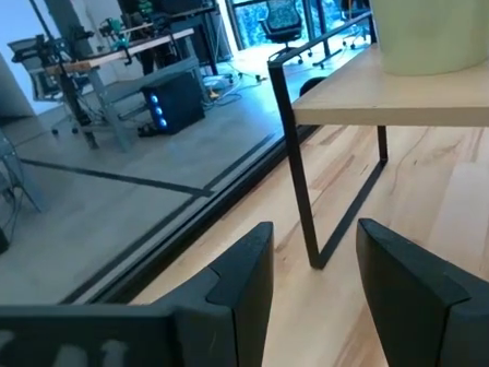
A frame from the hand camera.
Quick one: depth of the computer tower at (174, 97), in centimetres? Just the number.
327.8
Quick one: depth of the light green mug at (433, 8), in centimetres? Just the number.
22.7
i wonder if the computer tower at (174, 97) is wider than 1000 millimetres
no
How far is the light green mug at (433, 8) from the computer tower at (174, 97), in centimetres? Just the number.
329.4
